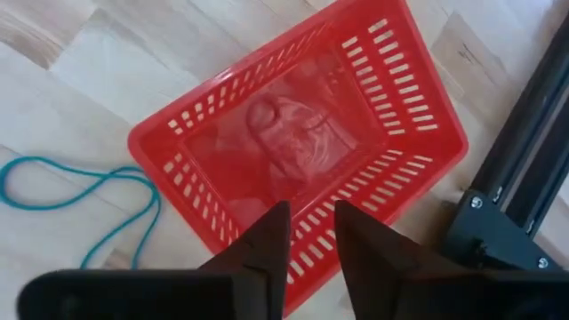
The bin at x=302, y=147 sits 94 mm from the gripper's fingertips.
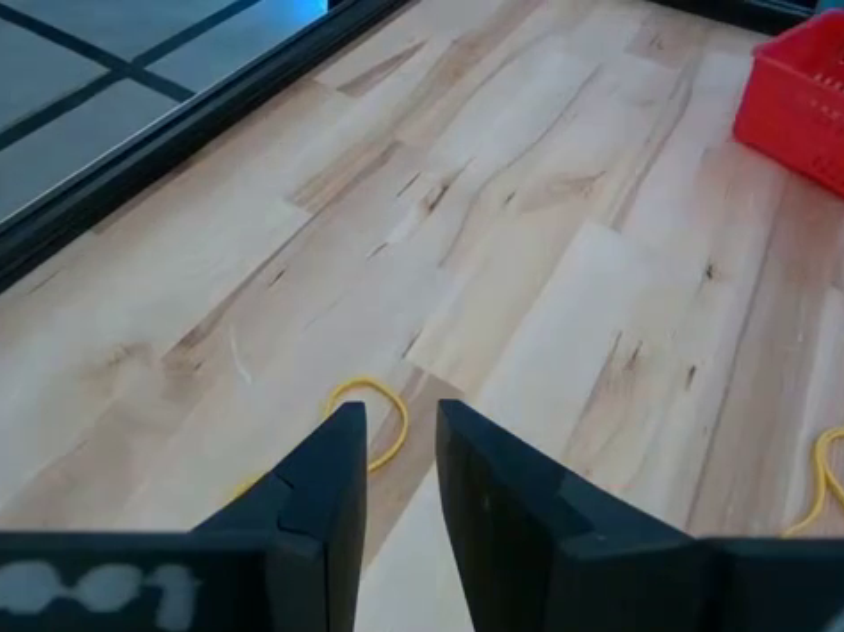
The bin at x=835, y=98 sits 388 mm from the gripper's fingertips.
